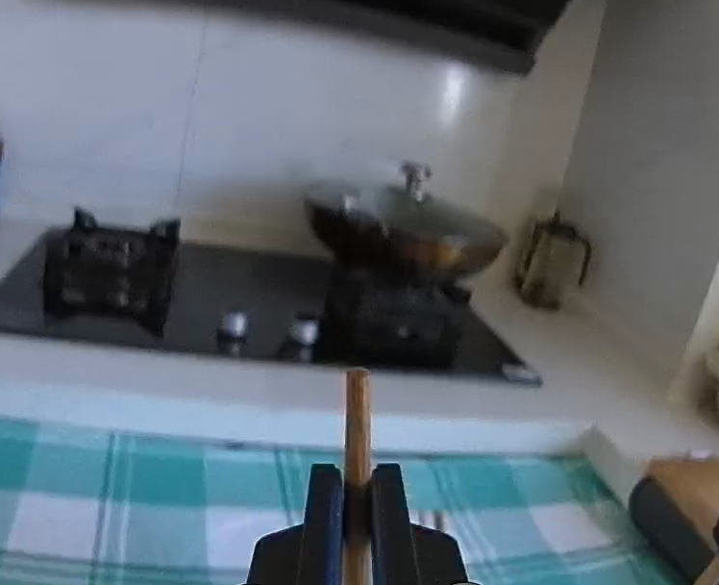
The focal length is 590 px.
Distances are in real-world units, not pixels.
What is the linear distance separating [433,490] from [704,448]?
398 millimetres

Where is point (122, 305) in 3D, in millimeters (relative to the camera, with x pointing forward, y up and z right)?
(722, -14, -304)

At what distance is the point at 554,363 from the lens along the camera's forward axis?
2.854 ft

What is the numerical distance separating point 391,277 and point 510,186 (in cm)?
51.3

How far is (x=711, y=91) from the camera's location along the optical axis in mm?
811

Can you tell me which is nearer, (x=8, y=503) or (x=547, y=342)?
(x=8, y=503)

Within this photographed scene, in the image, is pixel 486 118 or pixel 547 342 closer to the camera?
pixel 547 342

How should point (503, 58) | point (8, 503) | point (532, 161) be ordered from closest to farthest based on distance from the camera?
1. point (8, 503)
2. point (503, 58)
3. point (532, 161)

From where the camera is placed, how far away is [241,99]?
1.021m

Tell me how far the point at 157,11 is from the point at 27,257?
48.5 cm

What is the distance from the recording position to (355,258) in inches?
32.01

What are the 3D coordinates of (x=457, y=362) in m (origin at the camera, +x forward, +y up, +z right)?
(0.795, -0.094, 0.132)

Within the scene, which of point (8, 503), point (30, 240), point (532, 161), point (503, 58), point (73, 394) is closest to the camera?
point (8, 503)

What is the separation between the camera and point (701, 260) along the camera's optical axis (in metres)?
0.822

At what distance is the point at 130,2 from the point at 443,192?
70.3 centimetres

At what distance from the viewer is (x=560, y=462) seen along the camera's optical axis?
2.276ft

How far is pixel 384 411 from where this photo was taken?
2.085 ft

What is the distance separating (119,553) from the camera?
0.422 meters

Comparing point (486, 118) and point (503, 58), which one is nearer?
point (503, 58)

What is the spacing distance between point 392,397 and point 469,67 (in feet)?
2.376

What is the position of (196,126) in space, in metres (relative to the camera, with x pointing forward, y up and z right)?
(1.018, 0.302, -0.292)

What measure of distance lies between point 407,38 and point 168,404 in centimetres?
73.8

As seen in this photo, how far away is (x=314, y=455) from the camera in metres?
0.609
